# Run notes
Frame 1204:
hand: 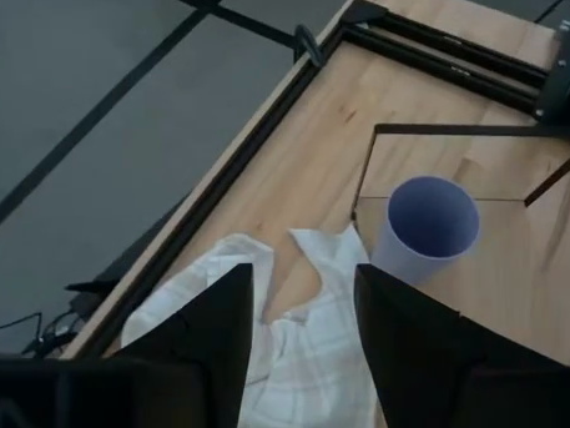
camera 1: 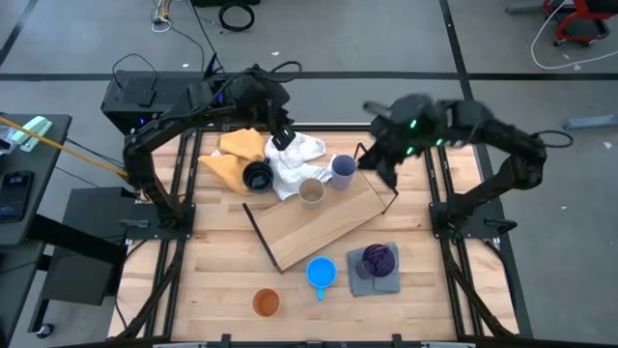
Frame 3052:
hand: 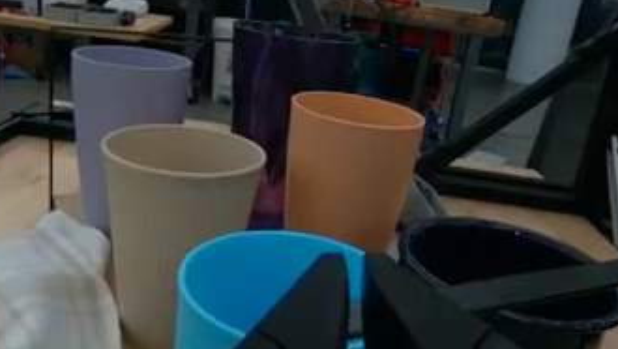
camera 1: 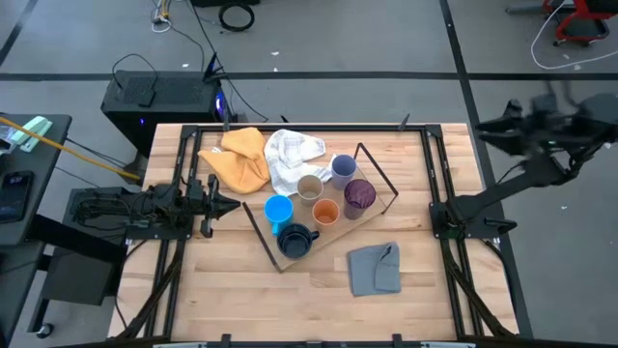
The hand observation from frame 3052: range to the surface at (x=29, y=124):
779 mm
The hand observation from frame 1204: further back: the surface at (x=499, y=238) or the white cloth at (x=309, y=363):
The surface at (x=499, y=238)
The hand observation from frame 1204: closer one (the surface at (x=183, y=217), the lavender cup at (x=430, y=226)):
The lavender cup at (x=430, y=226)
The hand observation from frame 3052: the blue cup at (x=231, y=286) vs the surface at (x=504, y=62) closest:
The blue cup at (x=231, y=286)
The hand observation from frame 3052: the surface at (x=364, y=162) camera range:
321 mm
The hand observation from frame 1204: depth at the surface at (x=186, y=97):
1747 mm
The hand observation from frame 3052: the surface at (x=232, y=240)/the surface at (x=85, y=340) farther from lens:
The surface at (x=85, y=340)
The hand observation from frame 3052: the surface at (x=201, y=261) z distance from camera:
244 mm
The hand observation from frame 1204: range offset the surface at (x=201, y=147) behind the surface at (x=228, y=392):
1553 mm
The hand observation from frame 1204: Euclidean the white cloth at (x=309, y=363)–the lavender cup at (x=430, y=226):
174 mm
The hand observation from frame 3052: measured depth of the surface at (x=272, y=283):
268 mm
